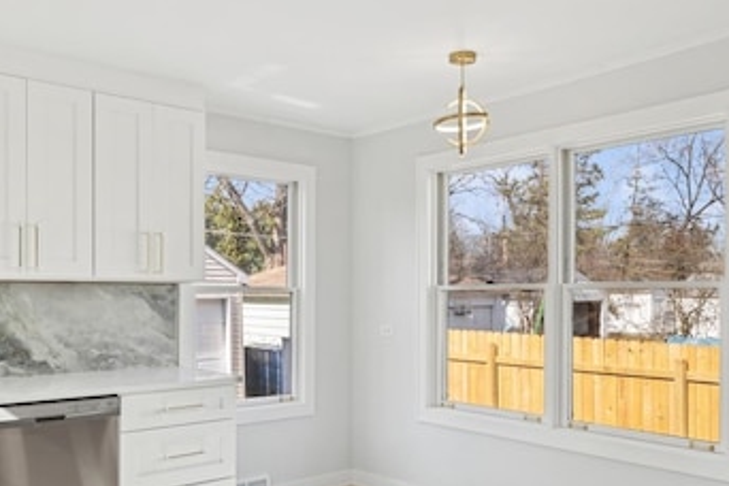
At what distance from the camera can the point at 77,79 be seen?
353 centimetres

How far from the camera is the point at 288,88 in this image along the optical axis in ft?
13.6

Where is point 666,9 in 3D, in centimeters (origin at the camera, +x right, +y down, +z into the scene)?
(124, -96, 312)

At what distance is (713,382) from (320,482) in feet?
8.62

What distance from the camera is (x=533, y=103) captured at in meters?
4.17

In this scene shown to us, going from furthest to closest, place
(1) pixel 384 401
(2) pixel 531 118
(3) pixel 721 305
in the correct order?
1. (1) pixel 384 401
2. (2) pixel 531 118
3. (3) pixel 721 305

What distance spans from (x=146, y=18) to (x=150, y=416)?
1.84 meters

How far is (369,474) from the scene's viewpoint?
16.4ft

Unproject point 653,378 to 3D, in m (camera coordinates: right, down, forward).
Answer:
(1.43, 0.68, 3.65)

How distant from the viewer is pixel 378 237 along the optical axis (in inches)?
199

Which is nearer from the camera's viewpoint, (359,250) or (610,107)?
(610,107)

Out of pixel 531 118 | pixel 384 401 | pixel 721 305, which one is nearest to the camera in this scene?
pixel 721 305

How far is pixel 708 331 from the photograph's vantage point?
3.47m

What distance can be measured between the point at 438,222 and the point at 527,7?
193 cm

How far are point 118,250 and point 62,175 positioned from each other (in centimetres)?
47

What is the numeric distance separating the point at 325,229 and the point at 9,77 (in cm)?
235

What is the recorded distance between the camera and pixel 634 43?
139 inches

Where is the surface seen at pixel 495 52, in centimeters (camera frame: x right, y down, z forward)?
(63, -92, 358)

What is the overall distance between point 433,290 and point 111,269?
2.10m

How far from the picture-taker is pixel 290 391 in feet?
15.8

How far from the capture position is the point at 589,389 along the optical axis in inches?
154

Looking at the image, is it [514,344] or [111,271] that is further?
[514,344]

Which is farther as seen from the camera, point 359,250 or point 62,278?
point 359,250
